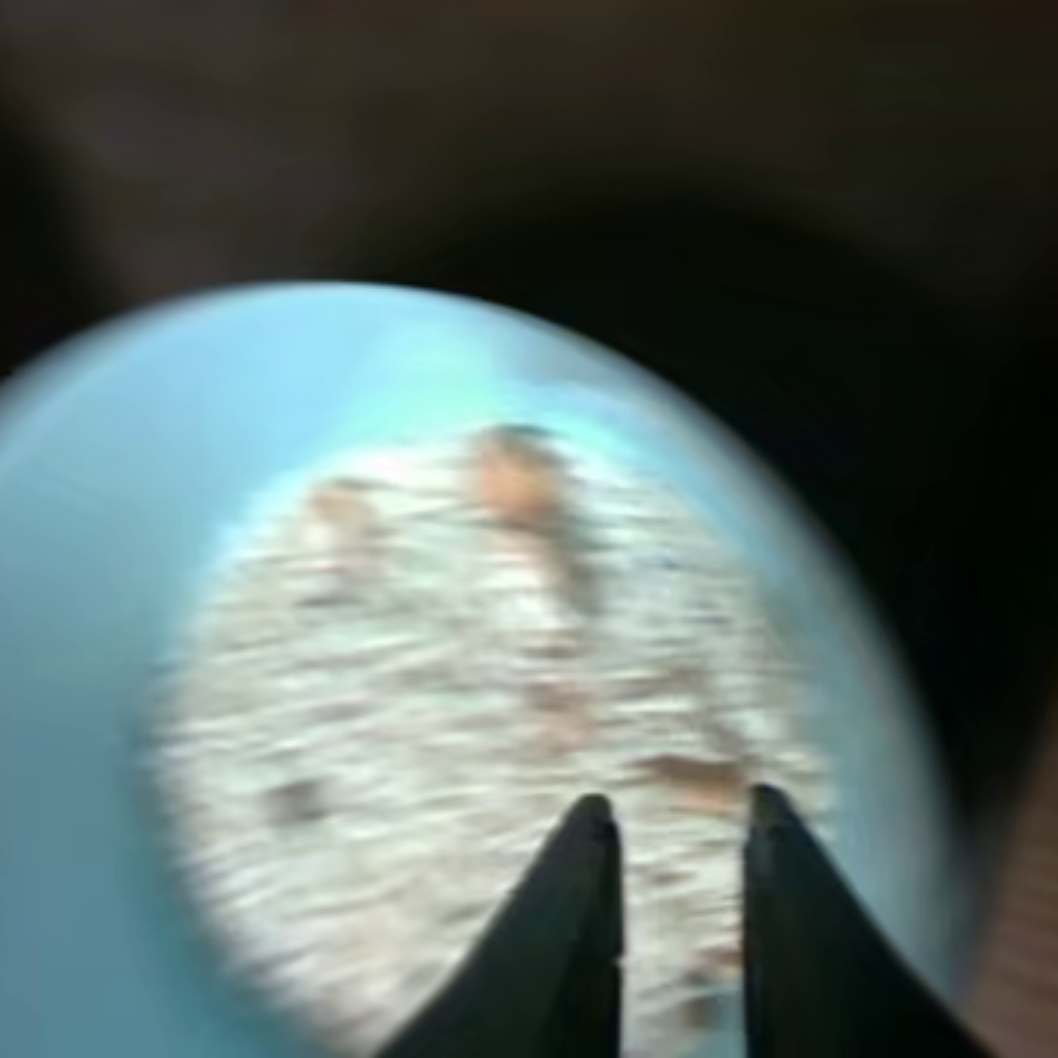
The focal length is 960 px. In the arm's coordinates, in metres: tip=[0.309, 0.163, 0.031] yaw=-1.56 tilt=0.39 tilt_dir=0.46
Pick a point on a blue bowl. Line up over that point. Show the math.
Blue bowl: pixel (33, 944)
Where the gripper would land: (701, 775)
Offset right in the image ~ -0.082 m
Offset up in the image ~ -0.022 m
Image right, in the arm's axes = (cos(yaw), sin(yaw)) = (cos(-1.56), sin(-1.56)) = (0.011, -1.000)
Image up, in the arm's axes = (-sin(yaw), cos(yaw)) = (1.000, 0.011)
Move = offset right * image right + offset up * image up = -0.082 * (0.011, -1.000) + (-0.022) * (1.000, 0.011) = (-0.023, 0.082) m
New position = tip + move = (0.309, 0.163) + (-0.023, 0.082) = (0.286, 0.245) m
Length of the move = sqrt((-0.023)**2 + 0.082**2) = 0.085 m
Lined up already (within 0.02 m)? 0.085 >= 0.02, so no
